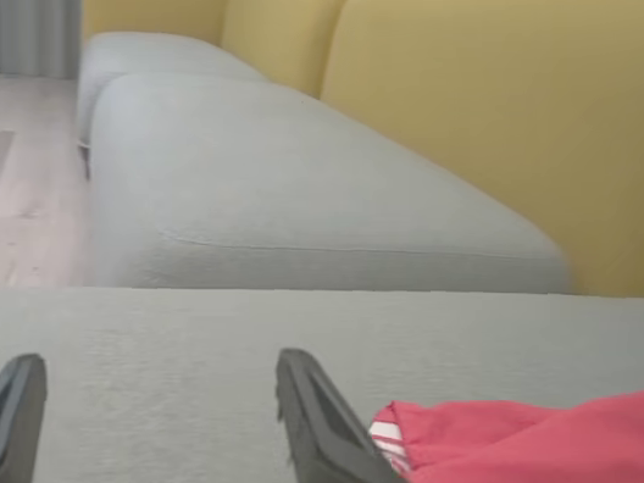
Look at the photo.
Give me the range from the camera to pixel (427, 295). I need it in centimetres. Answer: 53 cm
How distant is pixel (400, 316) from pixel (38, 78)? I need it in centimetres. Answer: 345 cm
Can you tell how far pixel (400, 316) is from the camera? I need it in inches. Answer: 18 in
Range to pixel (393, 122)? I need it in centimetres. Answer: 137 cm
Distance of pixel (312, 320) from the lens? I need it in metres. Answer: 0.42 m
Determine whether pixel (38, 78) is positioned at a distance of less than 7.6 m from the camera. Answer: Yes
